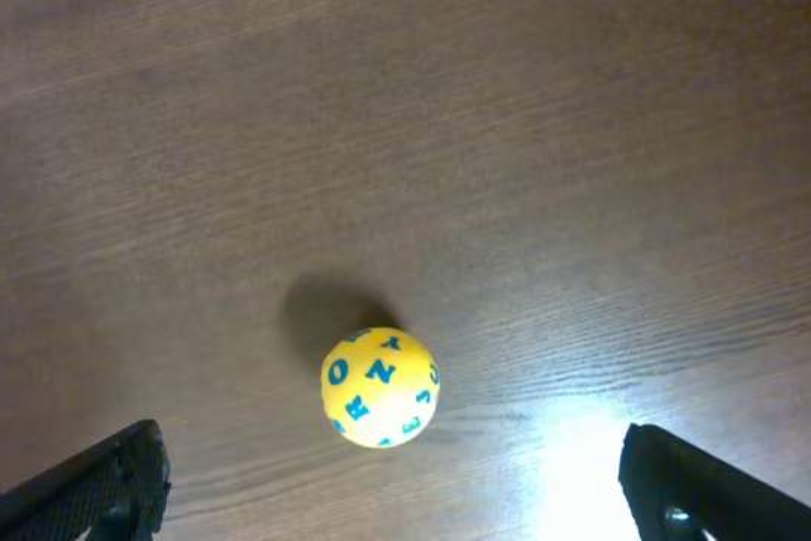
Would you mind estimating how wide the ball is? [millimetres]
62
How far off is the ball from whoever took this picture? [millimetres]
246
